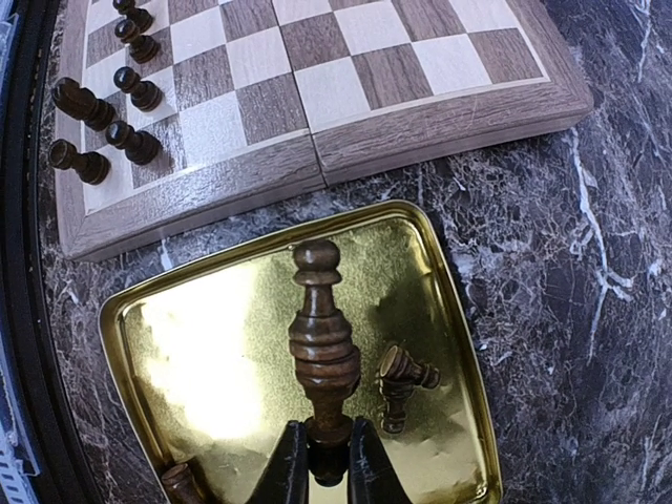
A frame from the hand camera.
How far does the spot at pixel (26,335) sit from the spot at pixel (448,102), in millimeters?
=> ~284 mm.
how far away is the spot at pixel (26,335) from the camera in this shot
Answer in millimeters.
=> ~178 mm.
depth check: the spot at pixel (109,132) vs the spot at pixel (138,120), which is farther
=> The spot at pixel (138,120).
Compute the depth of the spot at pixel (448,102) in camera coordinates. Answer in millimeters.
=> ~143 mm.
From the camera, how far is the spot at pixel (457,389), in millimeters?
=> ~161 mm.
